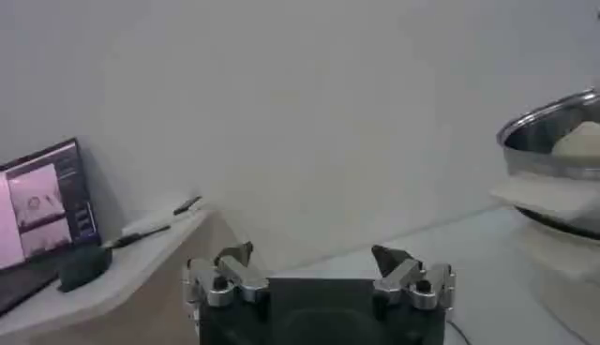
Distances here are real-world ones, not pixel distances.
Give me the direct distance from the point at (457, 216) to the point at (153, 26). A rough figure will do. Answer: 29 inches.
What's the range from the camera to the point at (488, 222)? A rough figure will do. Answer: 23 inches.
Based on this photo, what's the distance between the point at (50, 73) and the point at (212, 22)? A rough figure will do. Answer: 15 inches.
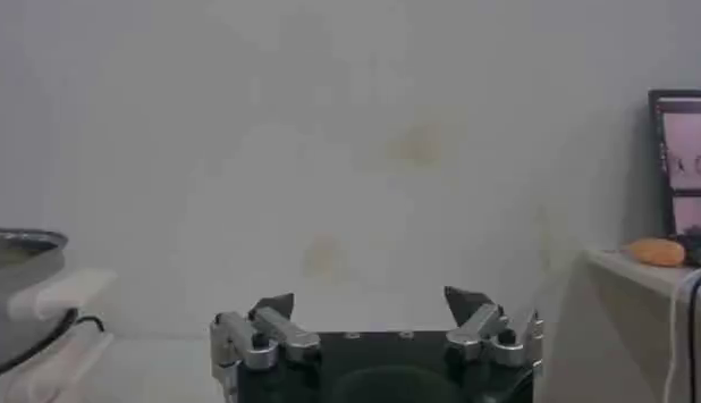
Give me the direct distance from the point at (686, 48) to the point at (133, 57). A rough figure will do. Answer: 35 inches.
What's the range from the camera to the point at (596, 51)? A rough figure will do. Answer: 23 inches.
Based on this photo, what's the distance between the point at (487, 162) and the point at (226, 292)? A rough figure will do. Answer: 19 inches.
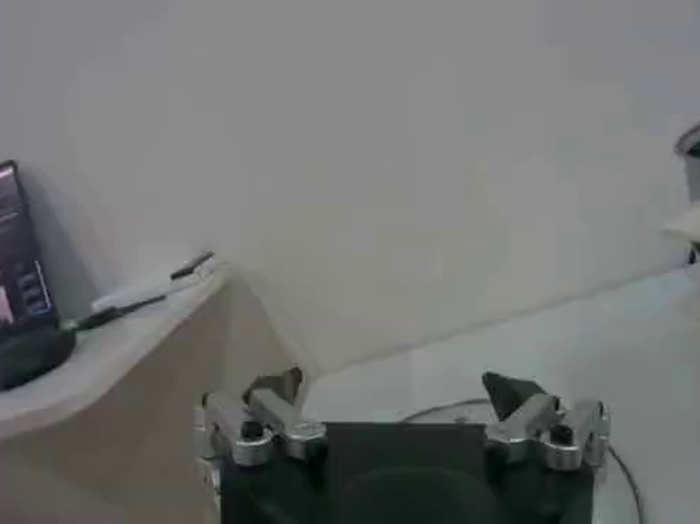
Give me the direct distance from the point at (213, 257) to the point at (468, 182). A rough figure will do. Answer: 15 inches.
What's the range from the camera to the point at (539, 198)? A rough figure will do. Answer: 24 inches.
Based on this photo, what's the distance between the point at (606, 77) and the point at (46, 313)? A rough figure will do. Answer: 32 inches.
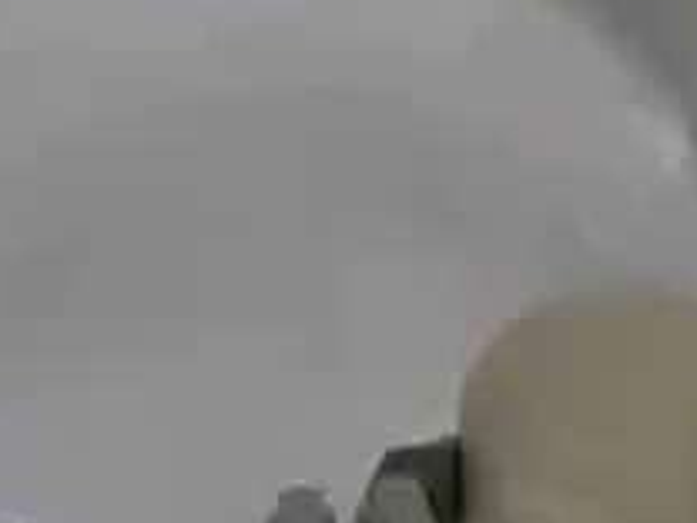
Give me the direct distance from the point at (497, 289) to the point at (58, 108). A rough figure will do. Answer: 6 inches.
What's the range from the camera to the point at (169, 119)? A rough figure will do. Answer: 14 inches.
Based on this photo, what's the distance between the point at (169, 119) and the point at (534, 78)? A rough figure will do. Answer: 5 inches.
